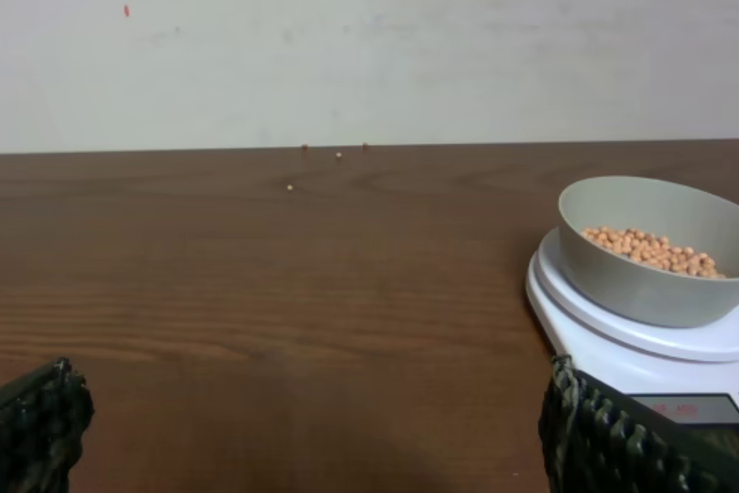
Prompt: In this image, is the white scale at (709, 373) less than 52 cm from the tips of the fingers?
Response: yes

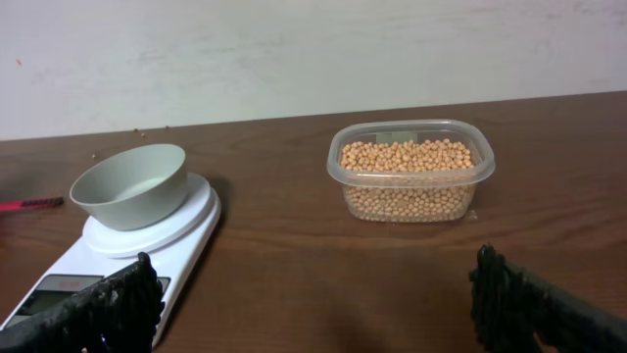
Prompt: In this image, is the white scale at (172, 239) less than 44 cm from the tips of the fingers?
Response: yes

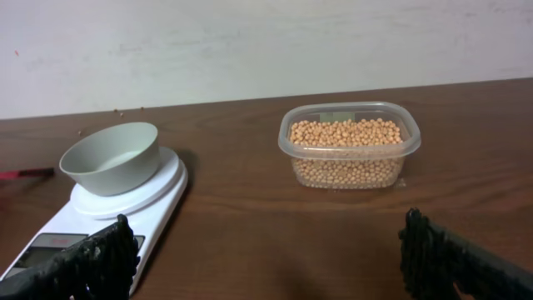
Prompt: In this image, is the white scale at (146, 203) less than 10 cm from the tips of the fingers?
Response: no

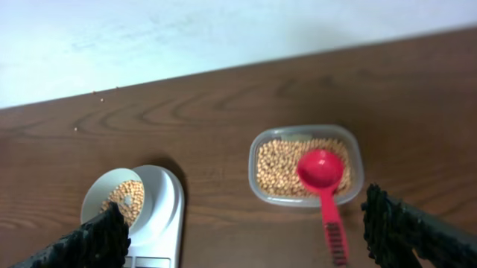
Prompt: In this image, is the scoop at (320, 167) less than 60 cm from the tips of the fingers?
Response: yes

